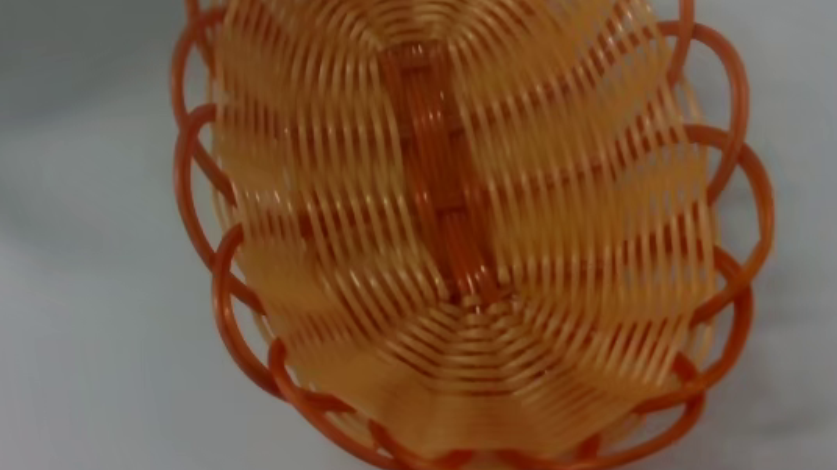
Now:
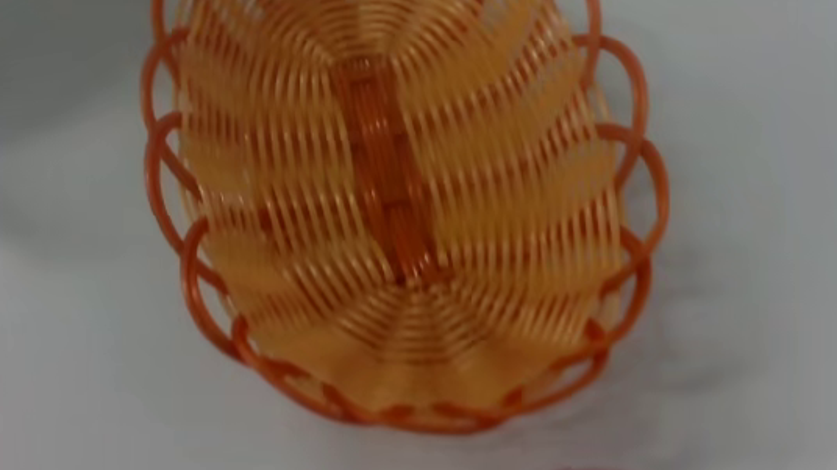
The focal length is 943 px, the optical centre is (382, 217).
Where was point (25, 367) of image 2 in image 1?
[38, 383]
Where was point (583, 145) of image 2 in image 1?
[669, 149]
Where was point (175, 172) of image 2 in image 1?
[207, 172]
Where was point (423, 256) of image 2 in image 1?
[481, 271]
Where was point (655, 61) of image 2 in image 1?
[745, 52]
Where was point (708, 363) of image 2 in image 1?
[804, 400]
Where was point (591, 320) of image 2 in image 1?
[679, 355]
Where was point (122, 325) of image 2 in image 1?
[145, 338]
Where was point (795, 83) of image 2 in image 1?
out of view
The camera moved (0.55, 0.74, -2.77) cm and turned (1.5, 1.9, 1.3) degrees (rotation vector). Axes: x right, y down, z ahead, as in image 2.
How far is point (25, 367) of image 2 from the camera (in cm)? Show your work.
Same point in image 1: (38, 383)
Lens distortion: small
With the camera's turn undone = (38, 383) rotated by (-1.5, -1.9, -1.3) degrees = (4, 419)
Parallax in y = 419 - 367 = 52 px
Pixels from centre = 419 - 217 = 202 px
Depth = (focal length * move down - pixels from centre * move ahead) / parallax = (943 * 0.74 - 202 * (-2.77)) / 52 = (697.82 - (-559.54)) / 52 = 1257.36 / 52 = 24.2 cm
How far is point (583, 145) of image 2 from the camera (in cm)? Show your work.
Same point in image 1: (669, 149)
Lens distortion: small
With the camera's turn undone = (669, 149) rotated by (-1.5, -1.9, -1.3) degrees = (633, 168)
Parallax in x = 633 - 583 = 50 px
Pixels from centre = 633 - 382 = 251 px
Depth = (focal length * move right - pixels from centre * move ahead) / parallax = (943 * 0.55 - 251 * (-2.77)) / 50 = (518.65 - (-695.27)) / 50 = 1213.92 / 50 = 24.3 cm
